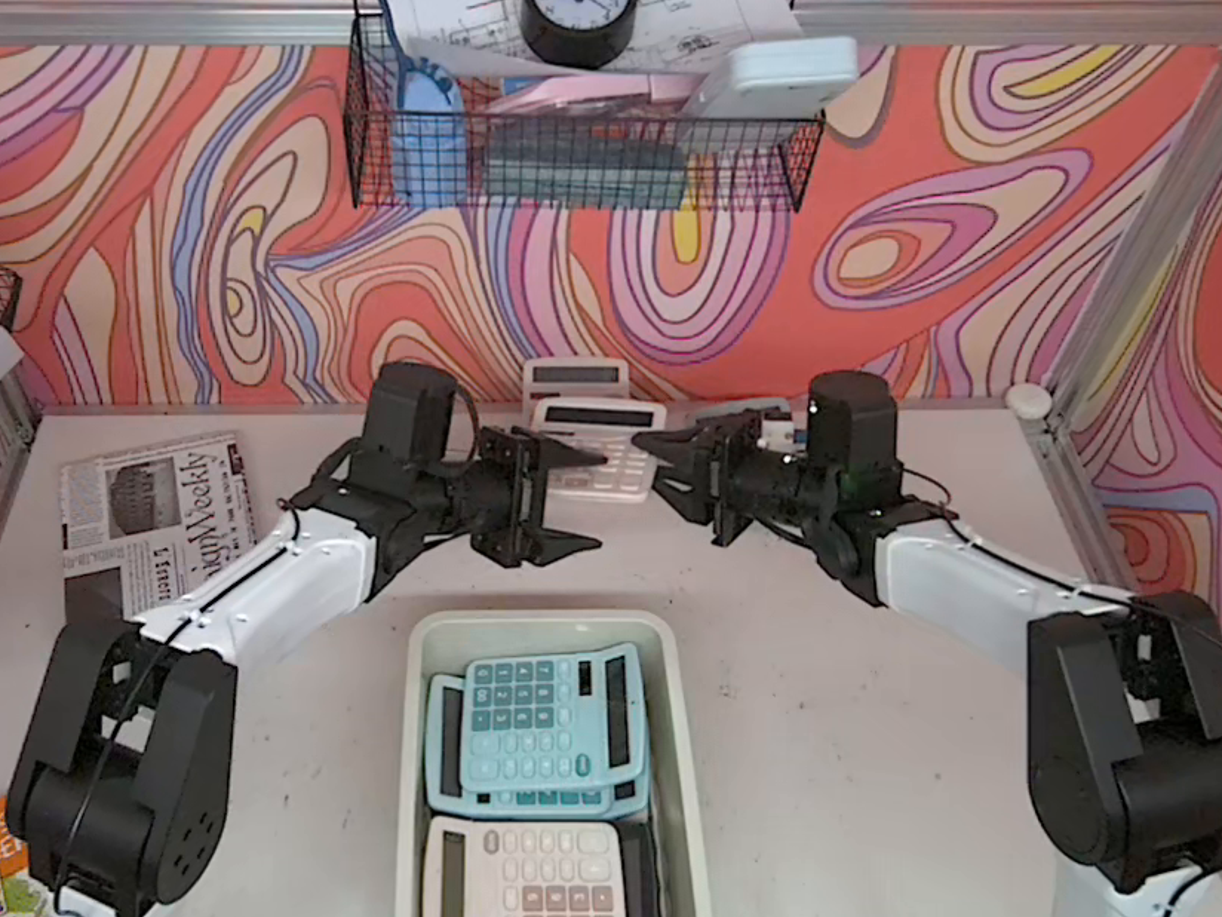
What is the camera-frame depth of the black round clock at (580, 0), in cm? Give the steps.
Opposite edges: (522, 0), (639, 0)
Physical size ≈ 8.6 cm
Size in the image = 639 - 522 = 117 px
Focal length ≈ 1090 px
Depth = focal length * physical size / size in the image = 1090 * 8.6 / 117 = 80.1 cm
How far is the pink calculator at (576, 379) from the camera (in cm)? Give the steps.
Opposite edges: (522, 379), (631, 379)
Physical size ≈ 12.2 cm
Size in the image = 631 - 522 = 109 px
Depth = focal length * physical size / size in the image = 1090 * 12.2 / 109 = 122.0 cm
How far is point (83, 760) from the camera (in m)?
0.54
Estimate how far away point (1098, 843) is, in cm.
54.1
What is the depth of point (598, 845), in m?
0.82
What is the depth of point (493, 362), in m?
1.22
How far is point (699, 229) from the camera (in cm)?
110.3
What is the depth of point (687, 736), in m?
0.81
